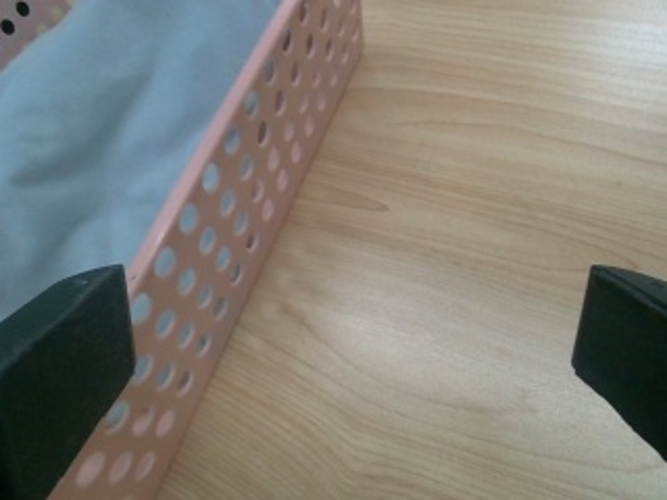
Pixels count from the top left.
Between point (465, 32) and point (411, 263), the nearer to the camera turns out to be point (411, 263).
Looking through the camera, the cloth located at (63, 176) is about 8 in away.
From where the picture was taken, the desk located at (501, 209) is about 8 in away.
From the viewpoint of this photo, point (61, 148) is 7 in away.
